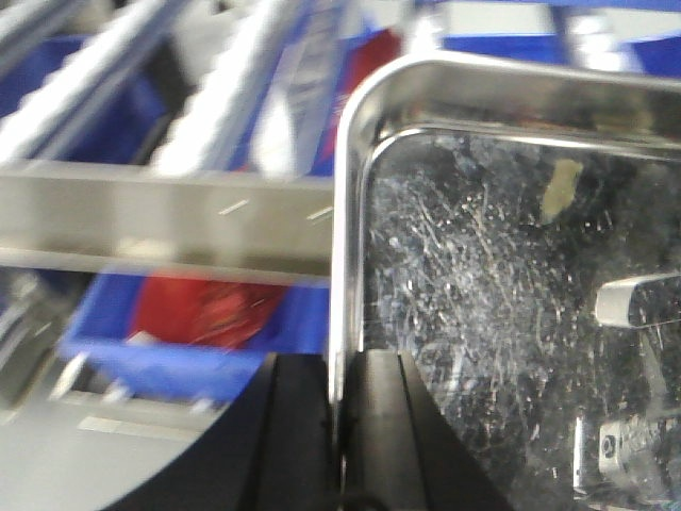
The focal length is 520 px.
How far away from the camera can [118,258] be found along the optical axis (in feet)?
1.349

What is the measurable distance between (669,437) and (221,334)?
2.618ft

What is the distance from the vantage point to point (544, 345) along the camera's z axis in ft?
0.509

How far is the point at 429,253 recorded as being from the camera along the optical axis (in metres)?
0.151

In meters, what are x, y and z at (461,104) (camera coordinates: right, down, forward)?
(0.044, -0.042, 0.175)

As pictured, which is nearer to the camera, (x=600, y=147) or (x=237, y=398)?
(x=237, y=398)

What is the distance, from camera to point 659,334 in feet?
0.574

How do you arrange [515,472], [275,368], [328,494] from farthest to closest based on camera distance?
[515,472]
[275,368]
[328,494]

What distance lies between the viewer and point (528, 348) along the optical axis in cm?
15.4

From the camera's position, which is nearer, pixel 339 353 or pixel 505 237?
pixel 339 353

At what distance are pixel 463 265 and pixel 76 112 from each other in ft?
1.349

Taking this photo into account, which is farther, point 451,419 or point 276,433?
point 451,419

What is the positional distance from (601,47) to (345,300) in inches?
16.61

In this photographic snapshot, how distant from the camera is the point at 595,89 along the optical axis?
0.586 ft

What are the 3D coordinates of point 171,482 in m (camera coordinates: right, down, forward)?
(-0.020, 0.032, 0.066)

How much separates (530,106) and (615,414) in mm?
101

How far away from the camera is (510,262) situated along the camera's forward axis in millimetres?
158

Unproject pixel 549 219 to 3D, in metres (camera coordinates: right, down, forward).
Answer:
(0.069, -0.004, 0.163)

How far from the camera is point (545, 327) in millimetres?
157

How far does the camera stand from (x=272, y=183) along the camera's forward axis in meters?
0.325

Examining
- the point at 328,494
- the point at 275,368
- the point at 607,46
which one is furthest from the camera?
the point at 607,46

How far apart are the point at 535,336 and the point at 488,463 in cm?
3.8

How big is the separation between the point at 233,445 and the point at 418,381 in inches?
1.51
